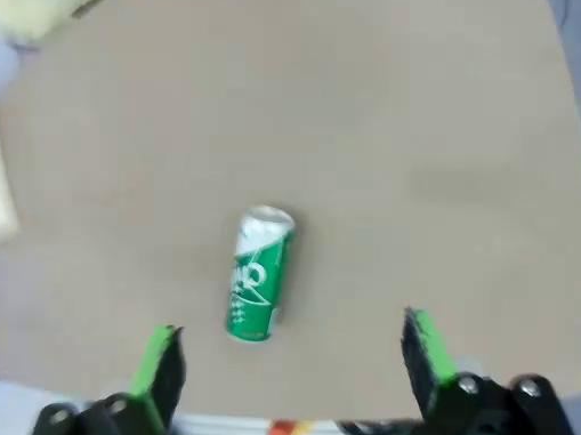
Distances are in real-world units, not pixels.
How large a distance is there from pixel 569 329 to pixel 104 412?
418mm

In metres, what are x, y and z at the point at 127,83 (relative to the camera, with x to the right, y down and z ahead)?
(-0.200, -0.163, 0.457)

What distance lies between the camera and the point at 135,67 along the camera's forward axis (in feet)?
1.47

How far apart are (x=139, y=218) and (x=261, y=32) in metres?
0.27

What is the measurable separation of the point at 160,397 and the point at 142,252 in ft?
1.38

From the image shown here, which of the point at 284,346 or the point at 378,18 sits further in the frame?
the point at 284,346

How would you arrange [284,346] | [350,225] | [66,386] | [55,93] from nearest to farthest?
[350,225] < [284,346] < [55,93] < [66,386]

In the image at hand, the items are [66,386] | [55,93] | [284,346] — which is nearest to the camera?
[284,346]

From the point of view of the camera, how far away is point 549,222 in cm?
32.7

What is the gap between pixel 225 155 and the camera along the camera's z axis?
0.43 metres

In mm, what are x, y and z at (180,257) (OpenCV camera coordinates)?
(-131, 48, 477)

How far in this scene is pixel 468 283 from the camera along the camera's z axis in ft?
1.21

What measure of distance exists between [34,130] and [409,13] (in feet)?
1.78

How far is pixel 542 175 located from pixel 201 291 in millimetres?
390

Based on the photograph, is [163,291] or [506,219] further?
[163,291]

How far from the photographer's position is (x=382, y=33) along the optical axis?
0.34 meters

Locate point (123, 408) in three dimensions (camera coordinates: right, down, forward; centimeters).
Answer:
(-4.3, 4.8, 9.1)

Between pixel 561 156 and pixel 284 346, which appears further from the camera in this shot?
pixel 284 346

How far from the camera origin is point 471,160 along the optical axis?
0.34 metres

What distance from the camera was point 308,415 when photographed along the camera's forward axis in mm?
464

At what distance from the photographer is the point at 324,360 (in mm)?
440

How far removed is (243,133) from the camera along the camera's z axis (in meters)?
0.42

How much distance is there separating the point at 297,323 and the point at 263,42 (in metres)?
0.30
